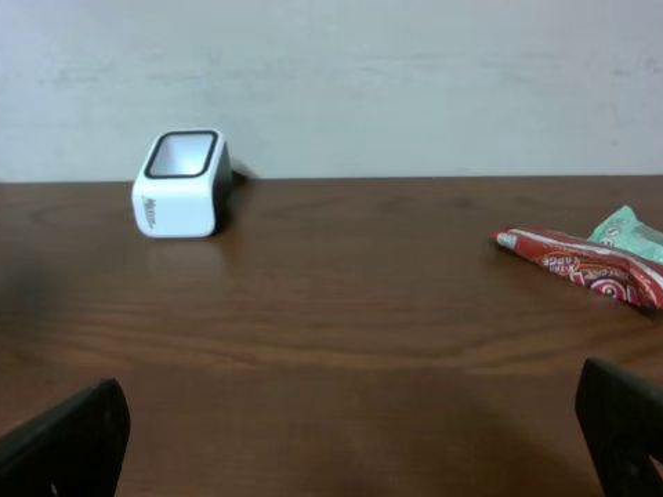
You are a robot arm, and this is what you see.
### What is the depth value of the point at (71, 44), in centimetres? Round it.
55 cm

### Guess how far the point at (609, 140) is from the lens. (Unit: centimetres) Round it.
55 cm

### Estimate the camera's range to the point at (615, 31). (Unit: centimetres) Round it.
49 cm

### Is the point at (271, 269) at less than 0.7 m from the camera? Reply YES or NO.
YES

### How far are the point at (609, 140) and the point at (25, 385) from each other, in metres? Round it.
0.66 m

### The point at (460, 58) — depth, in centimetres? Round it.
52 cm

